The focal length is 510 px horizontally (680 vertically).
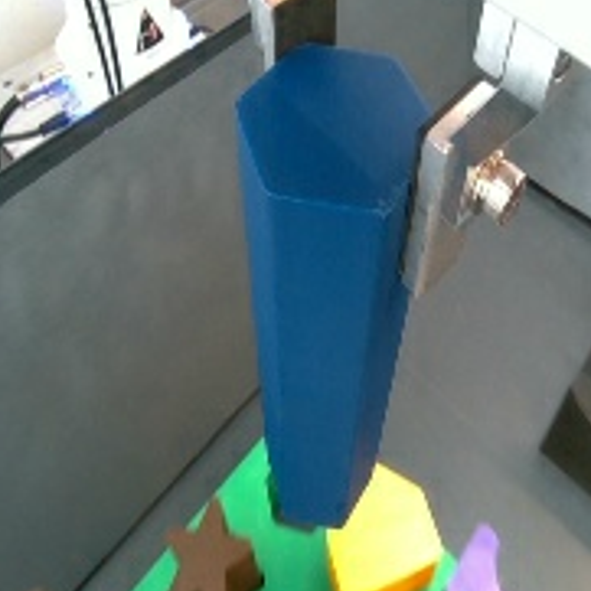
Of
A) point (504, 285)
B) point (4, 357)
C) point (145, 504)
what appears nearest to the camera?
point (4, 357)

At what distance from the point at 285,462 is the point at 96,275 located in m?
0.260

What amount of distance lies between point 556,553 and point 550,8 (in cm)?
40.1

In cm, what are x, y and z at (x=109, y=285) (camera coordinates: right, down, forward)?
(-14.4, -0.6, 40.6)

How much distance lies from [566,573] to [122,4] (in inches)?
22.57

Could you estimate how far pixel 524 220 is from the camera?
564mm

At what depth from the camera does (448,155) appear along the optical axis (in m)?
0.104

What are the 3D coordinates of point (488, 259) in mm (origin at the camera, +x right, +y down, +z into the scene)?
(207, -29, 538)

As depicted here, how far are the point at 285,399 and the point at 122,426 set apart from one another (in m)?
0.279

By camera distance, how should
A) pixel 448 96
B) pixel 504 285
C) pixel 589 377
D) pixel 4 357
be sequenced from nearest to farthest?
1. pixel 4 357
2. pixel 589 377
3. pixel 504 285
4. pixel 448 96

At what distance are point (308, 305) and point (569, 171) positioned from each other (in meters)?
0.532

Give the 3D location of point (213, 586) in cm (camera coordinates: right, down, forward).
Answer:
(-4.6, 12.5, 29.5)

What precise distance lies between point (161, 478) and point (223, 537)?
0.439 feet

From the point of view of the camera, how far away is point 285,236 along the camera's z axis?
0.123 m

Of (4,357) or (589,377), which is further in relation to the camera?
(589,377)

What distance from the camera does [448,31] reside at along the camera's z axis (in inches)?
23.38

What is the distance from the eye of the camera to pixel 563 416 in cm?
39.0

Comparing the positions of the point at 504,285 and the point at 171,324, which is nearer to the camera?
the point at 171,324

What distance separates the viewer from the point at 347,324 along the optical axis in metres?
0.139

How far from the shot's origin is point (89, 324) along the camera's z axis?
0.398 m

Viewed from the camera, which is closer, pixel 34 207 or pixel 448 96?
pixel 34 207

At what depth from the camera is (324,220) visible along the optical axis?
4.55 inches

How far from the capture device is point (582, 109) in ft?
1.817
